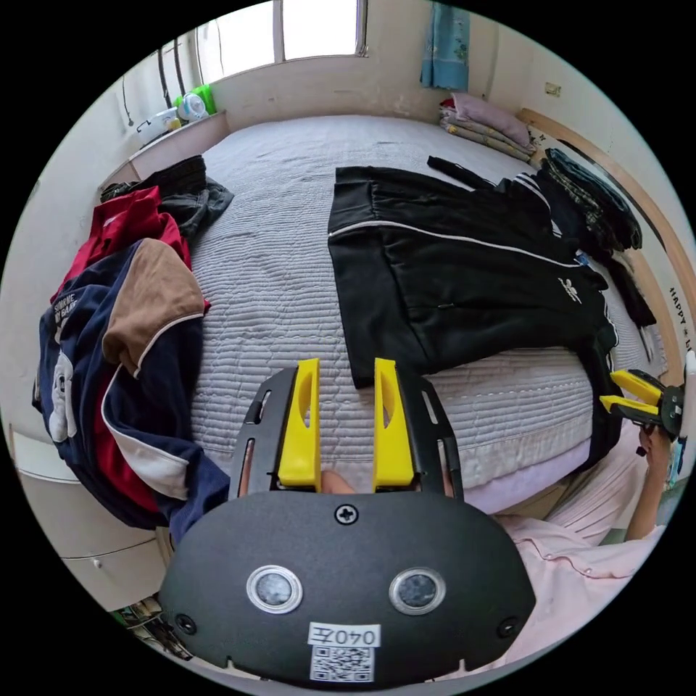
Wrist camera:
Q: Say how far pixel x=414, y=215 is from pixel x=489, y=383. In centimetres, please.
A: 30.6 centimeters
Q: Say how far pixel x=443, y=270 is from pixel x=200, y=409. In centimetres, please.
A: 36.1 centimeters
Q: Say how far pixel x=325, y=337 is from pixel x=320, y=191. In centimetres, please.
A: 36.8 centimeters
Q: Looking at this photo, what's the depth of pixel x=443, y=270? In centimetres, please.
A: 25.7 centimeters
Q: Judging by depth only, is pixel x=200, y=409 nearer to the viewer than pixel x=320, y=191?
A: yes
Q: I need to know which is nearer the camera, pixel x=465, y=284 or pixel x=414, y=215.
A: pixel x=465, y=284
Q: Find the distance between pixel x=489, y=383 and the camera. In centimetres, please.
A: 21.7 centimeters
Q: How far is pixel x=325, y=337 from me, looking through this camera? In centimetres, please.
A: 22.9 centimeters
